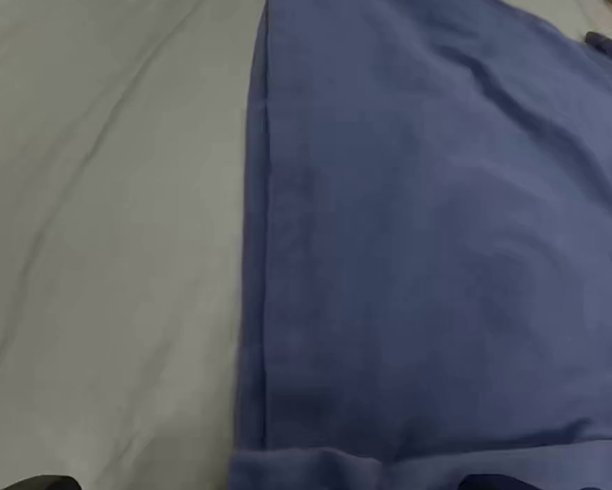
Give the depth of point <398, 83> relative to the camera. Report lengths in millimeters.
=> The camera is 219mm from point <398, 83>.
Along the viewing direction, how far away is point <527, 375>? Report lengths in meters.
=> Its depth is about 0.142m.
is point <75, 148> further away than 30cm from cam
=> no
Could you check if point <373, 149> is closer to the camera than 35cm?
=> yes
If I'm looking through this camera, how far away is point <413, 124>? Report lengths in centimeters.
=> The camera is 19.8cm from point <413, 124>.
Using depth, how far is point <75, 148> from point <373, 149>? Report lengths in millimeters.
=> Straight line: 136mm.
